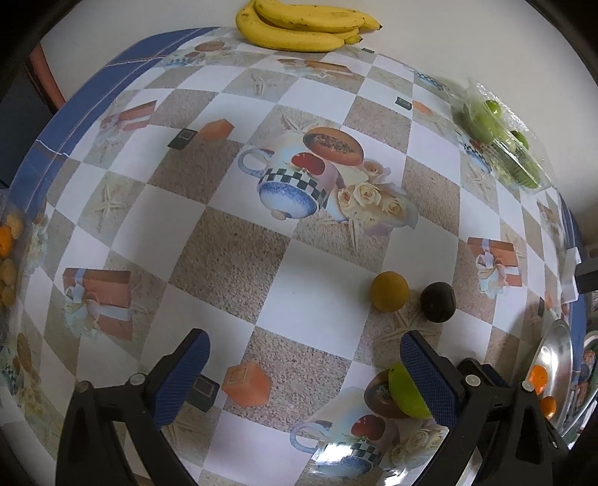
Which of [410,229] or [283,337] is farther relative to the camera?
[410,229]

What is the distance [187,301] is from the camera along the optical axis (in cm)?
13.5

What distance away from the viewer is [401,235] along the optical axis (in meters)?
0.163

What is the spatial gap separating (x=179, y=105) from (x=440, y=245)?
28.5 centimetres

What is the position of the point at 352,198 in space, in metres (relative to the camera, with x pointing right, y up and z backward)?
(0.037, 0.048, -0.164)

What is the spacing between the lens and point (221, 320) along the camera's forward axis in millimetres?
135

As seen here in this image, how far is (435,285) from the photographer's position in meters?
0.138

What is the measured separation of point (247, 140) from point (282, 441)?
0.228 meters

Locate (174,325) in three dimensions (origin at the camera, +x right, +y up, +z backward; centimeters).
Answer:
(-8.4, -4.1, -13.0)

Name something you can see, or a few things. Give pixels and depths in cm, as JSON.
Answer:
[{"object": "green oval fruit", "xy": [406, 393], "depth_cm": 11.1}, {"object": "mustard-yellow round fruit", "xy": [389, 291], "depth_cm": 13.1}]

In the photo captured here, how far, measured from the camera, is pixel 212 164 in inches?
6.30

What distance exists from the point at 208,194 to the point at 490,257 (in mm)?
258

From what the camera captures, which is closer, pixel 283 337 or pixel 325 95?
pixel 283 337

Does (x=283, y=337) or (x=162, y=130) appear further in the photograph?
(x=162, y=130)

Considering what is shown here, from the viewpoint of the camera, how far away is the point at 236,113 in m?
0.175

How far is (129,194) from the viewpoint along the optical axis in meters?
0.147

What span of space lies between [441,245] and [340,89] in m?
0.195

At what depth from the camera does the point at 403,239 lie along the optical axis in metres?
0.162
